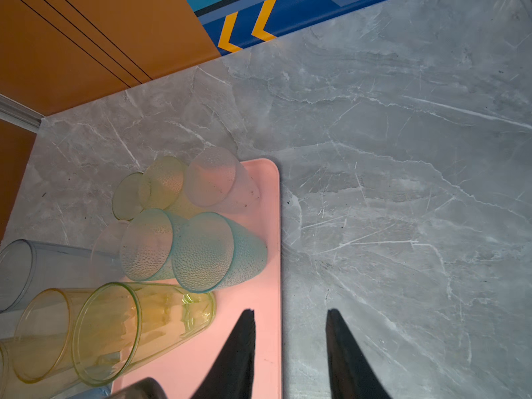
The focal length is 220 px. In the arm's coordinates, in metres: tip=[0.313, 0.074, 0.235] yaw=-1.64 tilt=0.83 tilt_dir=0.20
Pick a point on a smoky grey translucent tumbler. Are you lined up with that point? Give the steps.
Smoky grey translucent tumbler: pixel (34, 266)
Where the gripper would land if lowered vertically: (343, 292)
Gap right in the image ≈ -0.361 m
Gap up in the image ≈ 0.024 m
Image right, in the arm's axes = (cos(yaw), sin(yaw)) = (cos(-1.64), sin(-1.64)) = (-0.069, -0.998)
Image up, in the arm's axes = (-sin(yaw), cos(yaw)) = (0.998, -0.069)
Move = gap right * image right + gap up * image up = -0.361 * (-0.069, -0.998) + 0.024 * (0.998, -0.069) = (0.049, 0.359) m
New position = tip + move = (0.313, 0.074) + (0.049, 0.359) = (0.362, 0.433) m
Length of the move = sqrt(0.049^2 + 0.359^2) = 0.362 m
Lined up (within 0.02 m)? 0.362 >= 0.02, so no
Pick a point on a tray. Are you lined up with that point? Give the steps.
Tray: pixel (180, 369)
Where the gripper would land if lowered vertically: (343, 292)
Gap right in the image ≈ -0.239 m
Gap up in the image ≈ -0.104 m
Image right, in the arm's axes = (cos(yaw), sin(yaw)) = (cos(-1.64), sin(-1.64)) = (-0.069, -0.998)
Image up, in the arm's axes = (-sin(yaw), cos(yaw)) = (0.998, -0.069)
Move = gap right * image right + gap up * image up = -0.239 * (-0.069, -0.998) + (-0.104) * (0.998, -0.069) = (-0.087, 0.246) m
New position = tip + move = (0.313, 0.074) + (-0.087, 0.246) = (0.226, 0.320) m
Length of the move = sqrt((-0.087)^2 + 0.246^2) = 0.261 m
Lined up (within 0.02 m)? 0.261 >= 0.02, so no
